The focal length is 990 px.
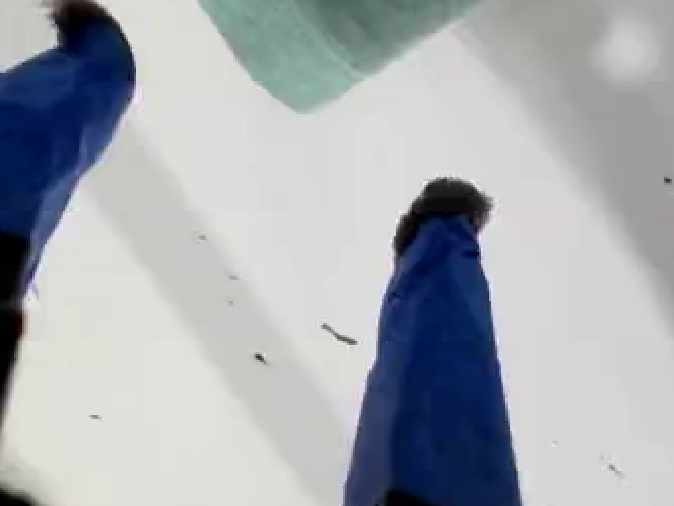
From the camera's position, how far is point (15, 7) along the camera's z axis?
25.7 cm

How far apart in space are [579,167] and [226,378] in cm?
13.9

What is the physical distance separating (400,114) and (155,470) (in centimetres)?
18.3

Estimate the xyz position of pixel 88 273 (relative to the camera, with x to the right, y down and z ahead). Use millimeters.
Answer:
(-74, 6, 302)

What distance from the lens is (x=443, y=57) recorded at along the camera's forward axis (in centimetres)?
20.5

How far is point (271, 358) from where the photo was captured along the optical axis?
0.285 metres

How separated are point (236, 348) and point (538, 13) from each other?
0.141 meters

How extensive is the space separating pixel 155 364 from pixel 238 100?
0.355 feet

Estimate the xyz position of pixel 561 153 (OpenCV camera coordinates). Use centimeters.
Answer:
(4.7, -2.1, 20.5)

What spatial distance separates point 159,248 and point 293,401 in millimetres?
59

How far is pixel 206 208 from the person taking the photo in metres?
0.263

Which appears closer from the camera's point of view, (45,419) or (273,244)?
(273,244)

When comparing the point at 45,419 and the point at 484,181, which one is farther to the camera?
the point at 45,419

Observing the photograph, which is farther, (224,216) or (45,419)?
(45,419)

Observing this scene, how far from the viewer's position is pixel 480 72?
0.666 ft

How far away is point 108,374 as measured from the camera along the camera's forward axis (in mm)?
328

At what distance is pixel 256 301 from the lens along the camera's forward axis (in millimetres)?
274

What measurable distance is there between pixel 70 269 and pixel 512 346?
0.459 feet

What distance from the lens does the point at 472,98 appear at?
0.207 metres

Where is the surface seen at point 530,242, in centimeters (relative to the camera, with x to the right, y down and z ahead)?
(4.3, -0.2, 22.1)

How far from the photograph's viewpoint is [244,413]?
306 mm
